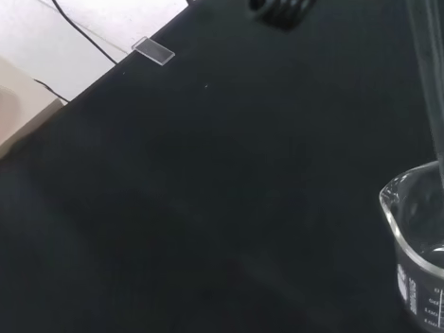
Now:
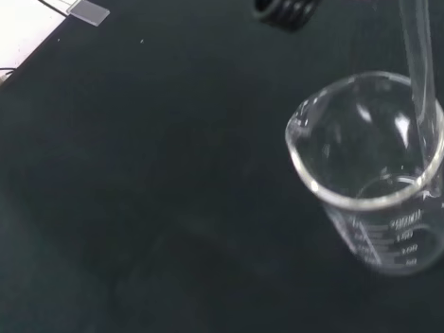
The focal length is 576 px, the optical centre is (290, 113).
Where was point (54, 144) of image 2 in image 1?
[118, 172]
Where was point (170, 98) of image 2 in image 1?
[233, 144]
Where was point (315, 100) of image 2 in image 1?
[404, 178]
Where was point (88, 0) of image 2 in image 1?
[154, 40]
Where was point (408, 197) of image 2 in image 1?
out of view
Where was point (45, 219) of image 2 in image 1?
[109, 244]
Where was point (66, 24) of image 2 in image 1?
[131, 59]
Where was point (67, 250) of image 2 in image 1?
[131, 276]
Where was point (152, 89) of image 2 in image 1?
[216, 133]
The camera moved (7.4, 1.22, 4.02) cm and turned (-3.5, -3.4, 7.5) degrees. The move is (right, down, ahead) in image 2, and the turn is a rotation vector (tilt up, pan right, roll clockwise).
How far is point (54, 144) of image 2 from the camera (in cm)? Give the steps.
Same point in image 1: (118, 172)
Lens distortion: small
With the camera's turn undone = (118, 172) rotated by (3.5, 3.4, -7.5) degrees = (162, 155)
Disparity in x = 162 - 54 = 108 px
Pixels from centre = 162 - 290 = -128 px
Depth = (focal length * move right - pixels from centre * move ahead) / disparity = (576 * 7.4 - (-128) * 4.02) / 108 = (4262.4 - (-514.56)) / 108 = 4776.96 / 108 = 44.2 cm
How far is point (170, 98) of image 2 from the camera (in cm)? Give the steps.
Same point in image 1: (233, 144)
Lens distortion: small
With the camera's turn undone = (233, 144) rotated by (3.5, 3.4, -7.5) degrees = (270, 114)
Disparity in x = 270 - 170 = 100 px
Pixels from centre = 270 - 290 = -20 px
Depth = (focal length * move right - pixels from centre * move ahead) / disparity = (576 * 7.4 - (-20) * 4.02) / 100 = (4262.4 - (-80.4)) / 100 = 4342.8 / 100 = 43.4 cm
